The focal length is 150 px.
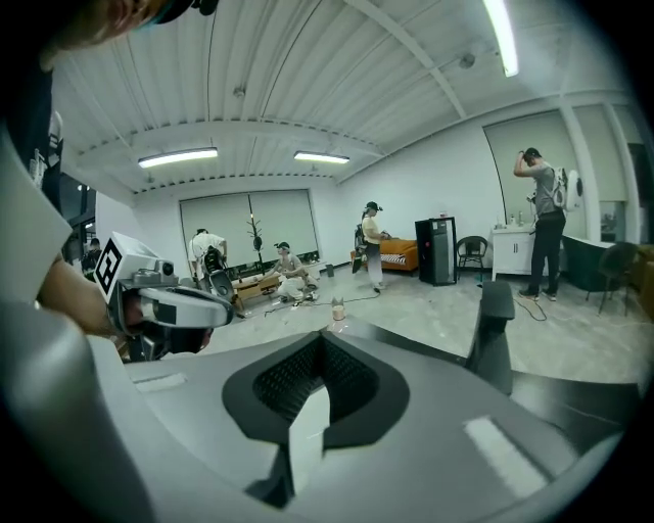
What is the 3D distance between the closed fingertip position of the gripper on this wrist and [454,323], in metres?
1.81

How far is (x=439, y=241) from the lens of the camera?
202.4 cm

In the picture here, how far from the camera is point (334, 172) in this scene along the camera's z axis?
4.27 meters

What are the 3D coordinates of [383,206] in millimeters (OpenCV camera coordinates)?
(1442, -1271, 3657)

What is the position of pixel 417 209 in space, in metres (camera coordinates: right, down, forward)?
(1.948, -1.015, 2.956)

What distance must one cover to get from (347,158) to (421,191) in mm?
1662

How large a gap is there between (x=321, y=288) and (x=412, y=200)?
8.916 ft

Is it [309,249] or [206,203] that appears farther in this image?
[309,249]

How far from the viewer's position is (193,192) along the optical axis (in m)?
2.80

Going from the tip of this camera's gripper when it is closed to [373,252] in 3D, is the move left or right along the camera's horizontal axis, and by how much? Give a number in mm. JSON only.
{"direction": "right", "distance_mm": 725}

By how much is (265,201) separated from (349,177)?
2.57 m

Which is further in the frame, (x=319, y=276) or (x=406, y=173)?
(x=319, y=276)

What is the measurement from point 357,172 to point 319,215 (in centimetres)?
163.4

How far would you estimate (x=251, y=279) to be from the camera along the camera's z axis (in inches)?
117.79

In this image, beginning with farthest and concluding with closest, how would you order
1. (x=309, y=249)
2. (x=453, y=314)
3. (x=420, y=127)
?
1. (x=309, y=249)
2. (x=420, y=127)
3. (x=453, y=314)

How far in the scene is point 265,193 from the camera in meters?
3.82

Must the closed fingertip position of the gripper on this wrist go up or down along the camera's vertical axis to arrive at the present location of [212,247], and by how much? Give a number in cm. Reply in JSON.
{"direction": "up", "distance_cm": 19.6}

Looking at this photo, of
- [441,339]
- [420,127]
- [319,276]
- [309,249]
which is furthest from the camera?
[309,249]

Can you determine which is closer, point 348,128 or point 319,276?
point 348,128

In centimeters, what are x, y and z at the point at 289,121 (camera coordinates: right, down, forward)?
(-54.7, -203.7, 183.3)

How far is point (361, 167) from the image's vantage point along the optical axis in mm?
3707

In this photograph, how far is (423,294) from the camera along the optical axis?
1.98 meters

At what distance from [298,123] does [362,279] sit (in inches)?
121.85

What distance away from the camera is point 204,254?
1.94 m

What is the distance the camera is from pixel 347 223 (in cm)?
487.3

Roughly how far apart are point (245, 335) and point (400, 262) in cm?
287.4

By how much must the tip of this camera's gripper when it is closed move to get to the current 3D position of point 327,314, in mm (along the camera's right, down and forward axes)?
(22, 728, 1939)
